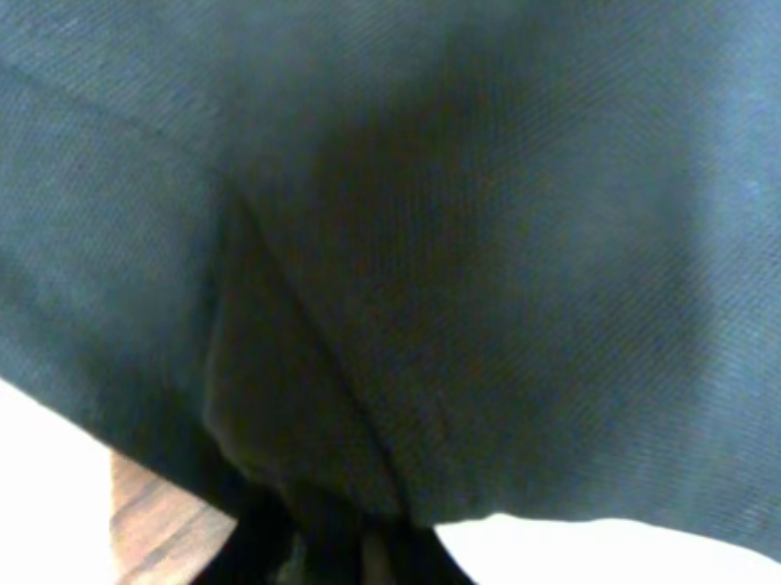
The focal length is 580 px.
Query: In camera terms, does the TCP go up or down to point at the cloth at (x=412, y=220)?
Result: up
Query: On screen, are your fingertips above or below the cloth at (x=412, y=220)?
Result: below
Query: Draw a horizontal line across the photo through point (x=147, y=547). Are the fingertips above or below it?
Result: above
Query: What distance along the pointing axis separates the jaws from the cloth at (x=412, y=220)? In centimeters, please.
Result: 0.8 centimeters
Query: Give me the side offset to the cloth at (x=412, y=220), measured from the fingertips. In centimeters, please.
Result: 1.2 centimeters to the right
